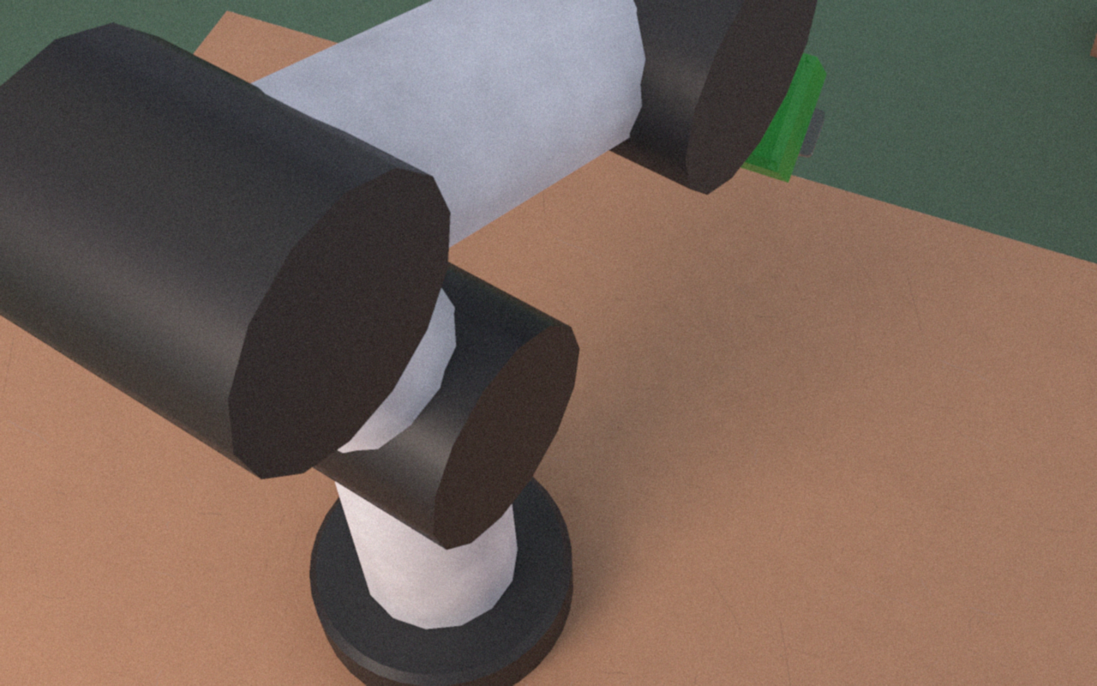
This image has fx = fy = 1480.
* **the point at (313,58) z-depth:** 47.0cm
* **the point at (542,57) vs the point at (574,417) nearer:** the point at (542,57)
* **the point at (639,39) camera range:** 52.2cm
* **Distance (the point at (313,58), the point at (542,57)):** 7.6cm
* **estimated depth of the point at (975,643):** 73.4cm
* **the point at (468,616) distance from viewpoint:** 70.9cm
